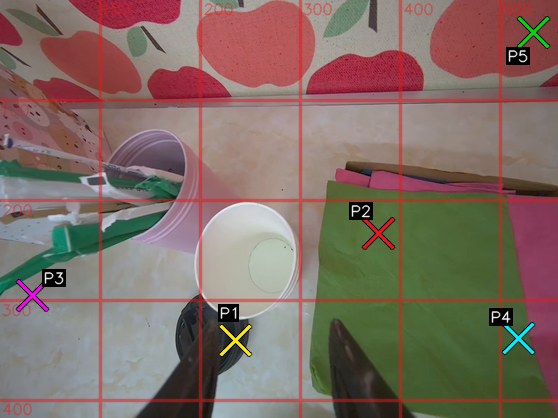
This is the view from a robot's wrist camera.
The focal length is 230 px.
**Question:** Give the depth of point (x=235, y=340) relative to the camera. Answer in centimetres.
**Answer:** 28.9 cm.

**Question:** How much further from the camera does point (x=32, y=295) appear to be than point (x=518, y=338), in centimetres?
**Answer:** 17.4 cm.

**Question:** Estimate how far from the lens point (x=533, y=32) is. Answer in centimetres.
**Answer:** 28.1 cm.

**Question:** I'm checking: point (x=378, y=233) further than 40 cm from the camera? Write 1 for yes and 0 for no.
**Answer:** 0

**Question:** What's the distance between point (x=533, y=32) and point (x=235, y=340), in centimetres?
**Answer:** 50.0 cm.

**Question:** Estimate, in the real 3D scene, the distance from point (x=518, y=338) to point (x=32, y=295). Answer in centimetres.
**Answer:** 67.3 cm.

